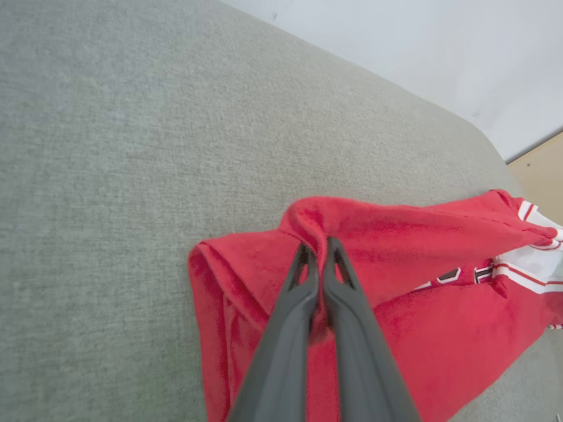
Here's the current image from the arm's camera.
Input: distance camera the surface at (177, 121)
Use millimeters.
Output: about 185 mm
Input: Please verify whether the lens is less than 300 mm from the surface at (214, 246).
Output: yep
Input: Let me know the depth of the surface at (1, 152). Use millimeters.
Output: about 131 mm
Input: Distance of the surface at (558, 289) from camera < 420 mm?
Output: yep
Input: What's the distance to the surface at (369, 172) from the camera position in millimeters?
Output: about 246 mm
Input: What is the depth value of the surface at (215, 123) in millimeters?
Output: about 198 mm
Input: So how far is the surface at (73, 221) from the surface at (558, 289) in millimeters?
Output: about 413 mm
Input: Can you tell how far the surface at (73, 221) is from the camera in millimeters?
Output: about 131 mm
